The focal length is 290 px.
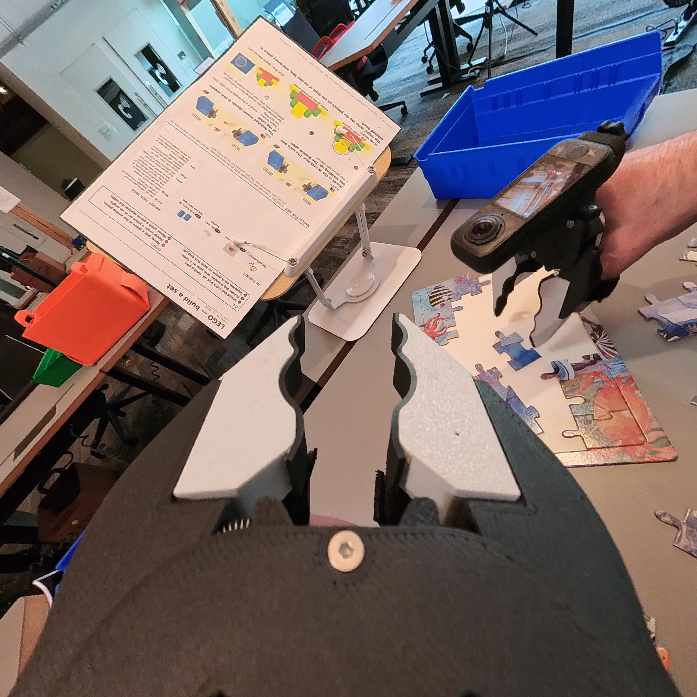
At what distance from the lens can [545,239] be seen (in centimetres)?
24.8

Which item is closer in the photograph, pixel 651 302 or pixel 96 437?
pixel 651 302

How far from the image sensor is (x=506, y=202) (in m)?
0.218

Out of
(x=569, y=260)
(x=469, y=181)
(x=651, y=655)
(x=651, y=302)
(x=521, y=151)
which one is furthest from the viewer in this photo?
(x=469, y=181)

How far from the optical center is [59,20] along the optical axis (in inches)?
176.03

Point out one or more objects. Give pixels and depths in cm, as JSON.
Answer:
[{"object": "blue bin", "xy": [535, 124], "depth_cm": 56.3}]

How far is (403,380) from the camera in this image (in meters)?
0.102

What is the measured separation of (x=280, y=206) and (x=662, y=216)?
1.361 feet

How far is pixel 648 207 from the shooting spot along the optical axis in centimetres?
21.5

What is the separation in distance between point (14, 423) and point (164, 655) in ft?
7.743

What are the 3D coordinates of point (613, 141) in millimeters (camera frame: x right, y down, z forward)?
(179, -140, 198)

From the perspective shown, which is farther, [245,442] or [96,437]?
[96,437]

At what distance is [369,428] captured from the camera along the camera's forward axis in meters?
0.420

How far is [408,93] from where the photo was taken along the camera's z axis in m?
2.936

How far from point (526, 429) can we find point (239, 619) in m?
0.073

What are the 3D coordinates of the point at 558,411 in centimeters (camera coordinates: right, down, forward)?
(22.9, 6.9, 31.9)

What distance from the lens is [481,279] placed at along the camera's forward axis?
457mm

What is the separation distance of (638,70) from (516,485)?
701 mm
